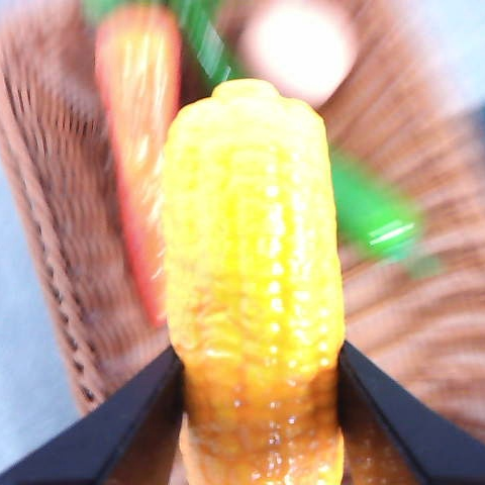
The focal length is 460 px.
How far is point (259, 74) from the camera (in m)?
0.237
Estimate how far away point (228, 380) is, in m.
0.099
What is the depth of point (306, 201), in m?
0.103
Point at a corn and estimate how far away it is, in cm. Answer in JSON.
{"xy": [255, 297], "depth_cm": 9.8}
